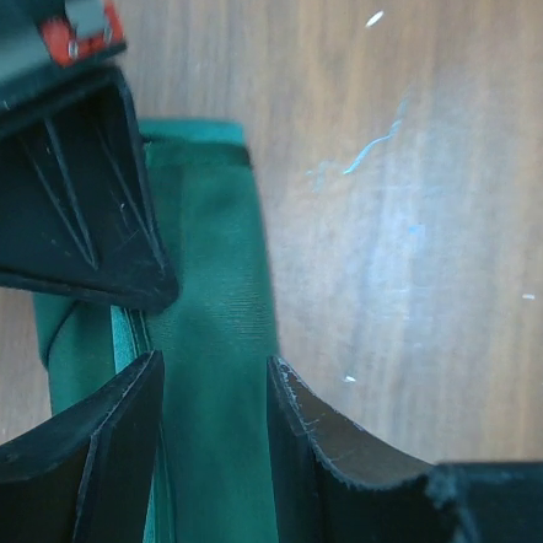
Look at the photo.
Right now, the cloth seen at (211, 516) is 7cm from the gripper tips.
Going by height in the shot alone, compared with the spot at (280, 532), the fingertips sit higher.
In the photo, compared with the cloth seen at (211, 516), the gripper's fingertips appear higher.
